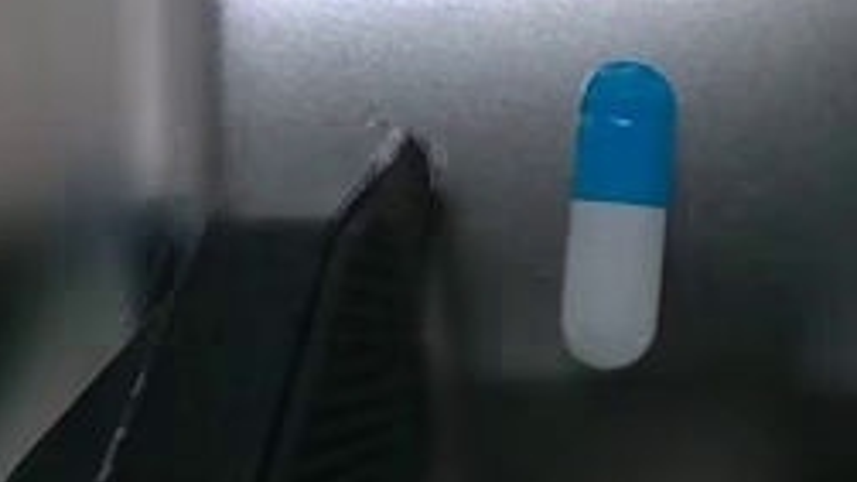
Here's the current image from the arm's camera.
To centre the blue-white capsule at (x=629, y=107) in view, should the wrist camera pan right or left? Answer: Right.
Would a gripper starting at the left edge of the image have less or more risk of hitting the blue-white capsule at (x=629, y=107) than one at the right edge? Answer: Less.
